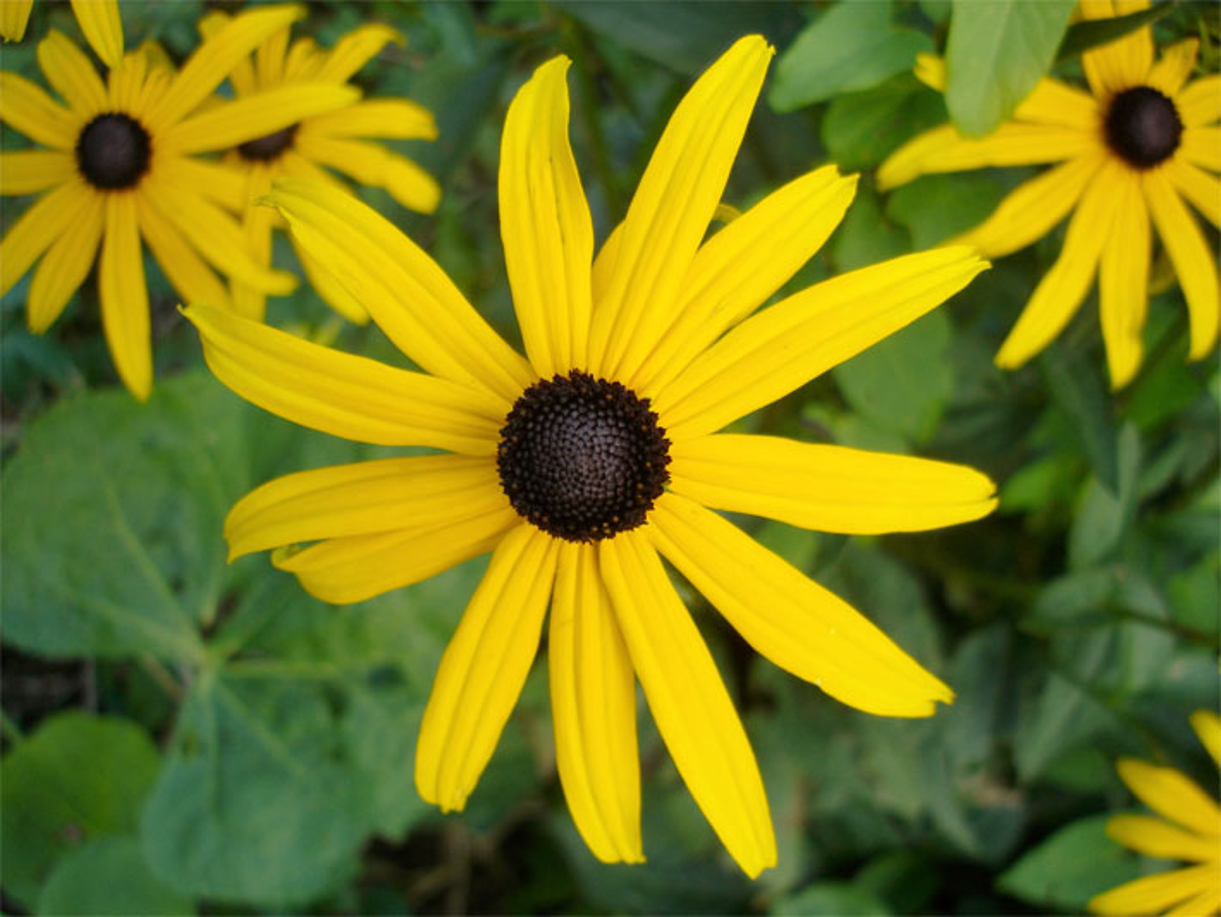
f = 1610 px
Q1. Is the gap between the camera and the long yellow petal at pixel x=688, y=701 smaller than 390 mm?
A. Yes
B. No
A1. A. Yes

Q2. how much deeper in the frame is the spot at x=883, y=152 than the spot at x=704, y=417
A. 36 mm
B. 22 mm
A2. A. 36 mm

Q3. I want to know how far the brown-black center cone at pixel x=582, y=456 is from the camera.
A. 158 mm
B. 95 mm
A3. A. 158 mm

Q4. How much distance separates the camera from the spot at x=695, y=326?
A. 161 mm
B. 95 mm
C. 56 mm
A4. A. 161 mm

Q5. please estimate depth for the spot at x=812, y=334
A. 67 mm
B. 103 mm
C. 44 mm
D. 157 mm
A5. D. 157 mm

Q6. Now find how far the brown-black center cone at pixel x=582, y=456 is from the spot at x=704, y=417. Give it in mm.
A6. 13 mm

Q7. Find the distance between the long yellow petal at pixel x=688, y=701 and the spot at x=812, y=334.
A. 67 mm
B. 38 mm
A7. B. 38 mm

